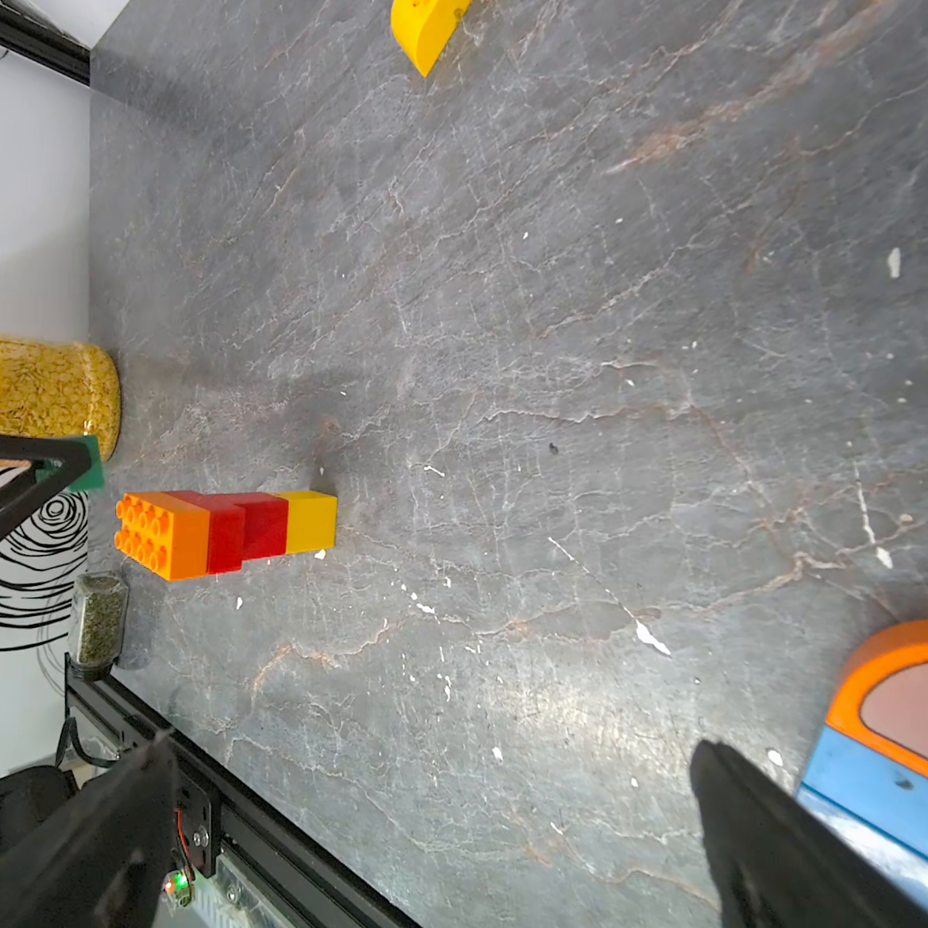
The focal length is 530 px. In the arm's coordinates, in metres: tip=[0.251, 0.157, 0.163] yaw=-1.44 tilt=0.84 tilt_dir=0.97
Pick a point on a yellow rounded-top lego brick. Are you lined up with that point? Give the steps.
Yellow rounded-top lego brick: pixel (426, 41)
Where the gripper would land if it went straight down: (685, 623)
Error right in the picture: about -0.120 m
Error up in the picture: about 0.277 m
Picture right, in the arm's axes = (cos(yaw), sin(yaw)) = (cos(-1.44), sin(-1.44)) = (0.130, -0.991)
Picture up, in the arm's axes = (-sin(yaw), cos(yaw)) = (0.991, 0.130)
Move = error right * picture right + error up * picture up = -0.120 * (0.130, -0.991) + 0.277 * (0.991, 0.130) = (0.259, 0.155) m
Target = tip + move = (0.251, 0.157) + (0.259, 0.155) = (0.510, 0.312) m
Distance to move = sqrt(0.259^2 + 0.155^2) = 0.302 m
Lined up (within 0.02 m)? 0.302 >= 0.02, so no
